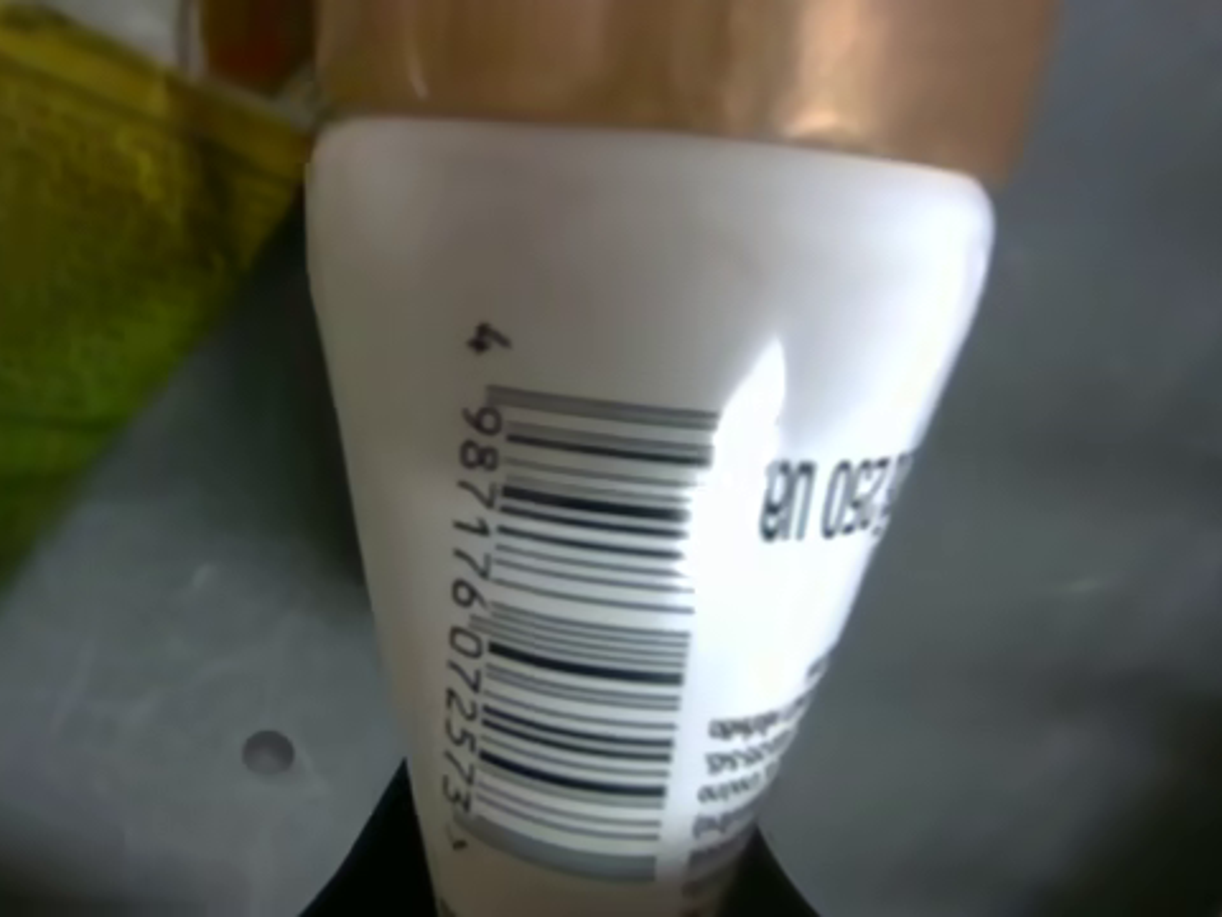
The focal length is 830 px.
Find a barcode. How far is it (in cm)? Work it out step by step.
Location: (581, 622)
Edges: (547, 864), (602, 402)
Apparent size = √((602 − 547)² + (864 − 402)²) = 465 px
Physical size ≈ 3.5 cm
Distance from the camera = focal length × physical size / apparent size = 830 × 3.5 / 465 = 6.2 cm
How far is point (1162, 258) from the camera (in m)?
0.10
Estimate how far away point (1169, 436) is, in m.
0.11
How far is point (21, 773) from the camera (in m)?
0.11
